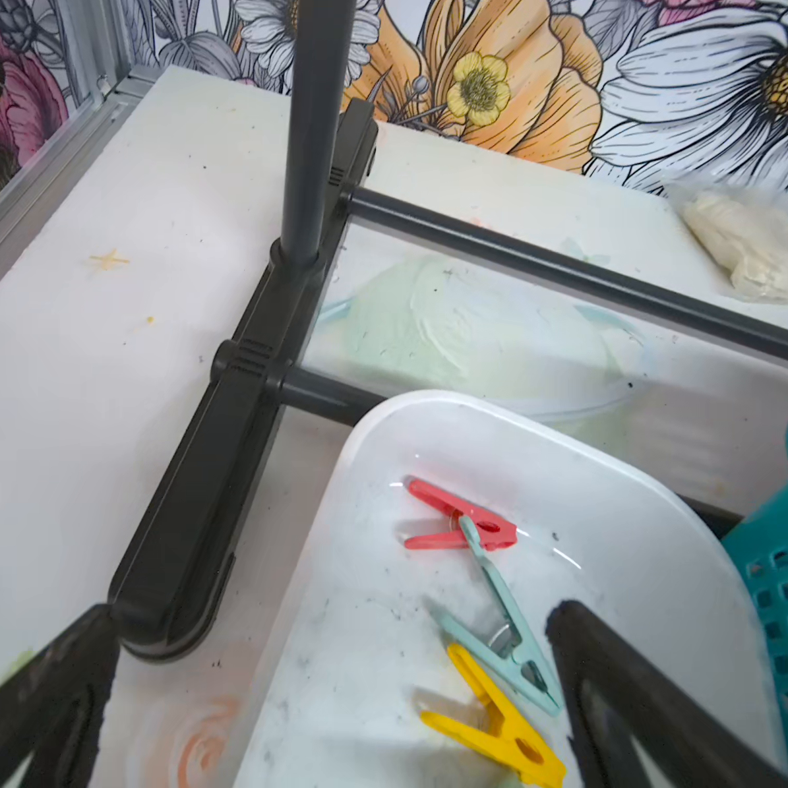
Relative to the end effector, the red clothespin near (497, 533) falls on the right.
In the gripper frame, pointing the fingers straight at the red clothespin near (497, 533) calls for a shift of 7.6 centimetres to the right and 7.3 centimetres down.
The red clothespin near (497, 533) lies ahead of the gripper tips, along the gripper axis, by 9.9 centimetres.
